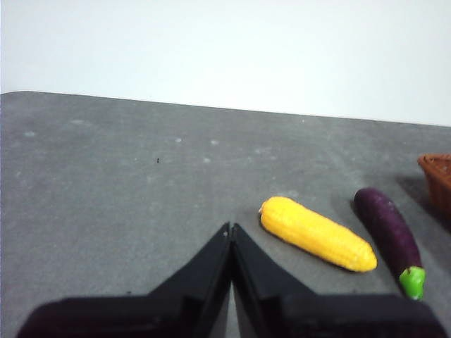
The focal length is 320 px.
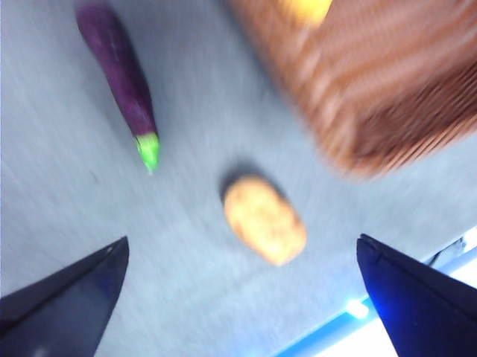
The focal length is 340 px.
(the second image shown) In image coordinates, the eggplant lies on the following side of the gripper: left.
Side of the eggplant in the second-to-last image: right.
